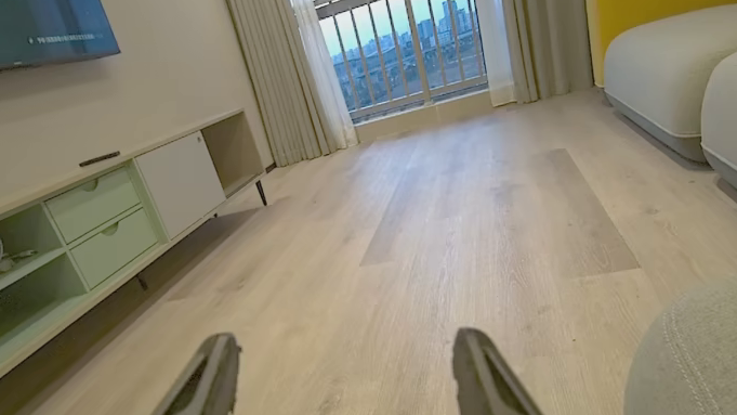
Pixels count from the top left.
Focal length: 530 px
**Please tell me the depth of the spot at (104, 359) as seen from the camera. Report lengths in cm. Digits only.**
152

**Estimate the true distance between the spot at (539, 122) and the spot at (4, 223). Report lengths in cm. Digits only.**
233

**How far does the camera sit from the spot at (279, 15)? Report lengths in cm. Digits only.**
352

**What is the range offset of the spot at (554, 47) behind the spot at (614, 82)? Report lengths in cm. Digits only.**
99

**What distance is the spot at (405, 155) from the camera at? Report lengths in cm. Digits only.**
299

**Can you measure the spot at (279, 15) to the spot at (554, 47)? Report lengths in cm. Digits only.**
170

**Depth to the spot at (539, 122), please. Report lengths in cm. Digits only.**
276

